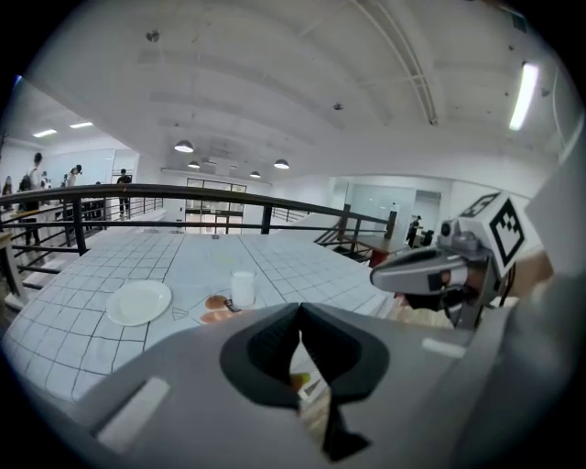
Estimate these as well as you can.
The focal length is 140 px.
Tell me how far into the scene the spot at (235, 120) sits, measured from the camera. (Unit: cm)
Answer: 316.7 cm
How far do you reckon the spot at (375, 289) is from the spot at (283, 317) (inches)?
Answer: 18.2 in
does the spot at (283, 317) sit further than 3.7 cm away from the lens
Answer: yep
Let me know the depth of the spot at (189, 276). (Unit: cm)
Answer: 32.1 cm
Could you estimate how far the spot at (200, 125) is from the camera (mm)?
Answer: 3070 mm
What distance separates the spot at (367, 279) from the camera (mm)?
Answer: 490 mm
